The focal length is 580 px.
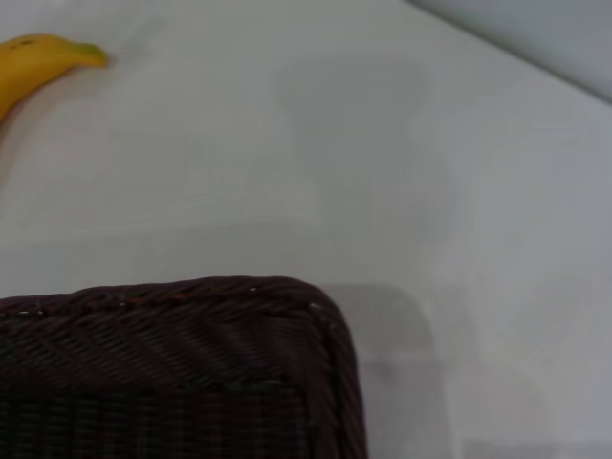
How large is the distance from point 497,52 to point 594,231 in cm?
14.5

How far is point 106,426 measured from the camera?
35.0 centimetres

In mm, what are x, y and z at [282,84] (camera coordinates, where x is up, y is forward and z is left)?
(108, 428, 22)

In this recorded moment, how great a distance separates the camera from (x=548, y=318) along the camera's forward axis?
1.112 feet

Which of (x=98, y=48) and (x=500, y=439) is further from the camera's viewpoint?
(x=98, y=48)

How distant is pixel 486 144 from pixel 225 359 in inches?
8.54

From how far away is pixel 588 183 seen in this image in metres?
0.366

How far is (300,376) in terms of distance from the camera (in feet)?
1.108

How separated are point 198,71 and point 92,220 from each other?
0.453ft

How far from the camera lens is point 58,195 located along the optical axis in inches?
16.72

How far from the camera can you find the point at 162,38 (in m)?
0.465

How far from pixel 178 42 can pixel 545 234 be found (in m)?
0.309

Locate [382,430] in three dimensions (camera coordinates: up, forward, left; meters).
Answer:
(-0.114, 0.332, -0.040)

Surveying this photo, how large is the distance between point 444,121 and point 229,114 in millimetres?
155

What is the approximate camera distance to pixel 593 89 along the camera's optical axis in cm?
40.3

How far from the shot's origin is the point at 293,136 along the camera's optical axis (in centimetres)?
41.1

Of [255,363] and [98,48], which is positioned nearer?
[255,363]

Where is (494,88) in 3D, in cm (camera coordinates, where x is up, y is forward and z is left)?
(9.8, 40.0, -12.5)

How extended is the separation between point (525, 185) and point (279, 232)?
0.161 m

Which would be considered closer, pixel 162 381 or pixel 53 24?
pixel 162 381

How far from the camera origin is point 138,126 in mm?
436
